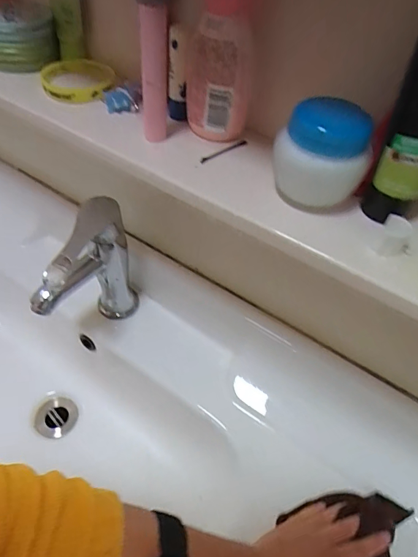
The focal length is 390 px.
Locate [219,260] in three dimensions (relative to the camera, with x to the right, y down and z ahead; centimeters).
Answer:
(1.4, -2.5, 54.0)

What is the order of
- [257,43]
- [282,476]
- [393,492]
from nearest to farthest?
[257,43] < [393,492] < [282,476]

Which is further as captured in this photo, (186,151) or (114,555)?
(186,151)

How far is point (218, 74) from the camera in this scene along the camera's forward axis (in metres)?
0.277

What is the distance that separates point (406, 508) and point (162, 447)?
0.966 ft

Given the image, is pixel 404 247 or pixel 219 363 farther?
pixel 219 363

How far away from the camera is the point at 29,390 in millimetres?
641

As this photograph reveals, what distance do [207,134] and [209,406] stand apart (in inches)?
14.13

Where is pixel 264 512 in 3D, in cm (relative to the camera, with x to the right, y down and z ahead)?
(6.6, 27.8, 46.1)

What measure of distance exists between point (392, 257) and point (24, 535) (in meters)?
0.269

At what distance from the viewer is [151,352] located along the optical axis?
0.557 metres

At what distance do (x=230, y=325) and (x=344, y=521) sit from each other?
0.251 meters

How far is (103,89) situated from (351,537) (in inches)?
18.80

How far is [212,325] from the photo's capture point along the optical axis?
535mm

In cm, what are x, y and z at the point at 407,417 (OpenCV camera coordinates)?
(23.0, 16.0, 44.8)

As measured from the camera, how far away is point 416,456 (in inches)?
17.06

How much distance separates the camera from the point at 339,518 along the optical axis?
39.3 cm

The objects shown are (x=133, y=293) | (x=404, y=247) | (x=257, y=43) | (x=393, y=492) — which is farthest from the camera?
(x=133, y=293)

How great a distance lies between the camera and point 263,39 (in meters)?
0.278

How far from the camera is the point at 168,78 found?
12.05 inches

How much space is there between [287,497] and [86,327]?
0.357m

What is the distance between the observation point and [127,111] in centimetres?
33.9

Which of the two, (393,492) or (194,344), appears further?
(194,344)
